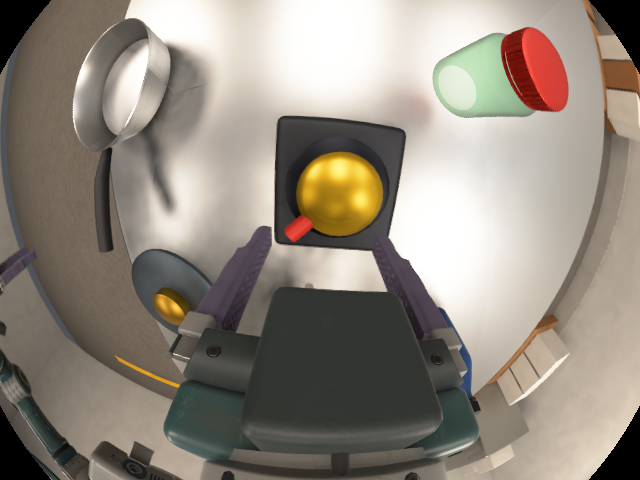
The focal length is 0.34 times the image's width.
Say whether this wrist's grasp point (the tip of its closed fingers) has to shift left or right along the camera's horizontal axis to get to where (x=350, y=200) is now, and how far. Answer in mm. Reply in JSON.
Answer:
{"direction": "right", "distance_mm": 23}

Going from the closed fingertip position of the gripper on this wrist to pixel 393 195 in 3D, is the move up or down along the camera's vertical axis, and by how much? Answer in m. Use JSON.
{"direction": "up", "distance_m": 0.046}

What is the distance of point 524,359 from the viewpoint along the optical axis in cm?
161.6

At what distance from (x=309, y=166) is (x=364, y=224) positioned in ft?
0.230

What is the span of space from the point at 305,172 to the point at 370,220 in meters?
0.071

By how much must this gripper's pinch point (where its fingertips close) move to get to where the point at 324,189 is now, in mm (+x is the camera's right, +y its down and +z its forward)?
(1, -41, 6)

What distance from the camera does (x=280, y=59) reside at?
0.166 metres

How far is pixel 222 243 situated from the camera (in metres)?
0.258

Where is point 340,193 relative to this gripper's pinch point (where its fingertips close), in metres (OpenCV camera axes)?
(0.014, -0.038, 0.007)

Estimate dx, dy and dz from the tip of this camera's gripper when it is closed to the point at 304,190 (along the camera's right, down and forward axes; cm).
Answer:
(-1.5, -4.1, 0.7)

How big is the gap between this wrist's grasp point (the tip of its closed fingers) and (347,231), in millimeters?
33

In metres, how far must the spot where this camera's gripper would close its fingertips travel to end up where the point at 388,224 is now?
0.093

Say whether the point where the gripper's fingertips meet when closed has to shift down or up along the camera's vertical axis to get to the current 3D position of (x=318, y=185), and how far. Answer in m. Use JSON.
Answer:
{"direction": "up", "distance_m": 0.044}

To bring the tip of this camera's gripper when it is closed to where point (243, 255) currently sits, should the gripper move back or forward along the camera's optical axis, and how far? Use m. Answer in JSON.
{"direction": "back", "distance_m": 0.048}

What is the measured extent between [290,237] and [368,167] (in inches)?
3.65

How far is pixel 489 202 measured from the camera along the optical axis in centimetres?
22.8

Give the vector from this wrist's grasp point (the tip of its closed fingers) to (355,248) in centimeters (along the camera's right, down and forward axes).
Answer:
(3.7, 1.0, 7.1)

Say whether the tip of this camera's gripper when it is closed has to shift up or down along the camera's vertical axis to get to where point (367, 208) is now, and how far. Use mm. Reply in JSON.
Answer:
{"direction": "up", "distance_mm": 27}

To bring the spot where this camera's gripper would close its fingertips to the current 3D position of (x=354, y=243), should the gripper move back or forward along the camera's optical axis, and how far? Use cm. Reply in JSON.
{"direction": "forward", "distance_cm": 6.7}

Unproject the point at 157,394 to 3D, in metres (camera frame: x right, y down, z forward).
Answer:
(-3.303, 3.141, 2.721)
